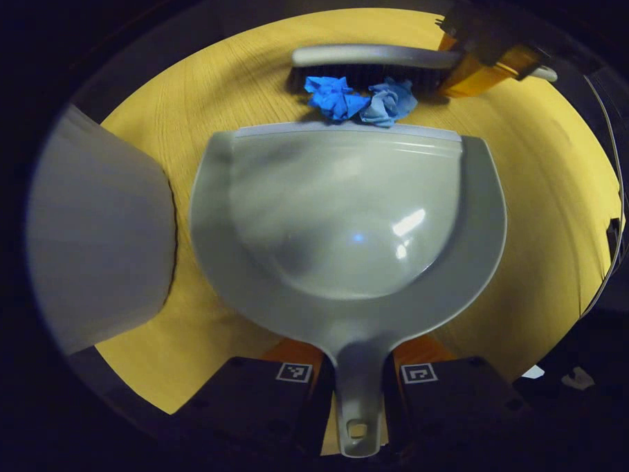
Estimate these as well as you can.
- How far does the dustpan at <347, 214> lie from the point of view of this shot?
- 5 inches
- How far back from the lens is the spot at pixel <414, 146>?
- 5 inches
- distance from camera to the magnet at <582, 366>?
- Not in frame
